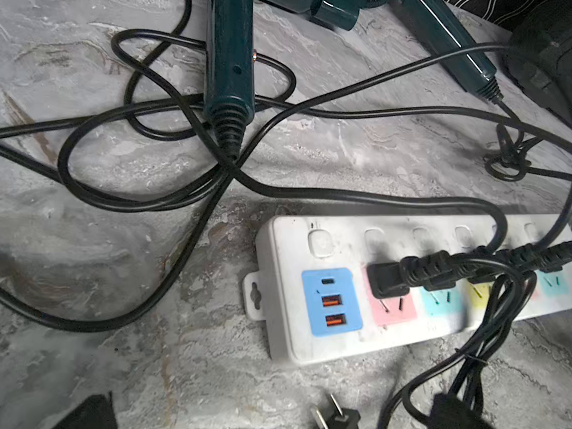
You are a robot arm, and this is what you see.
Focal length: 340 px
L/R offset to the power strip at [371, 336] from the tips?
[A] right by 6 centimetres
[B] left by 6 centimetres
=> A
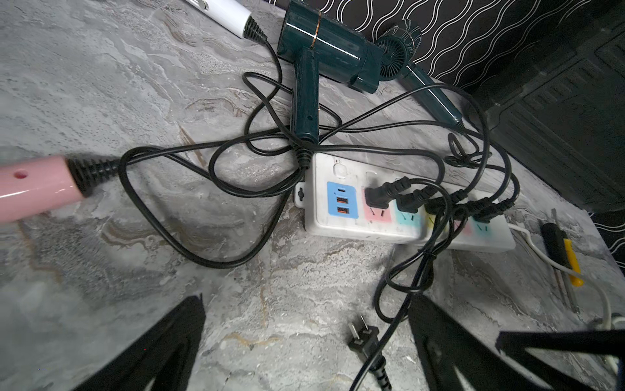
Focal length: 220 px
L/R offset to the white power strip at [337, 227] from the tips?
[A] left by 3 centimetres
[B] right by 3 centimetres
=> B
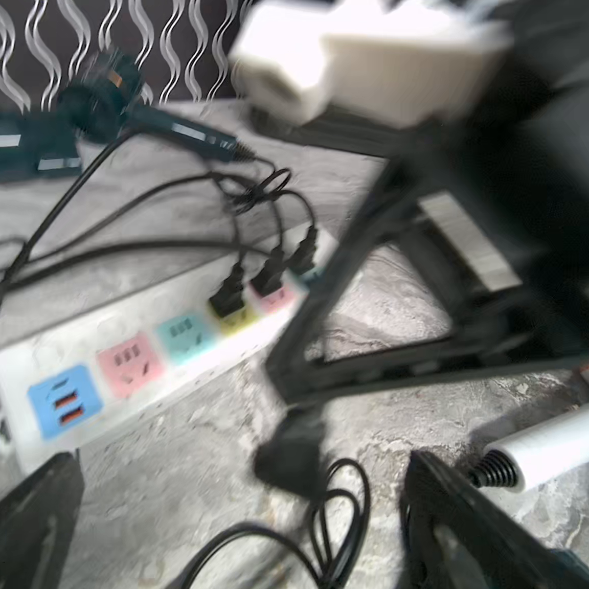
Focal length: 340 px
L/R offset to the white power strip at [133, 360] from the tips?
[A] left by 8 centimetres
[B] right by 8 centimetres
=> A
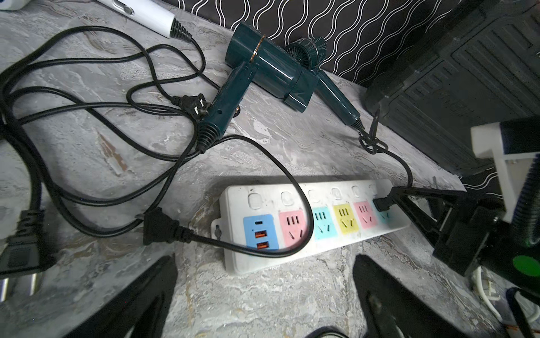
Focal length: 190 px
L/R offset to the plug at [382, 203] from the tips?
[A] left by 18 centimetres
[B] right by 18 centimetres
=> B
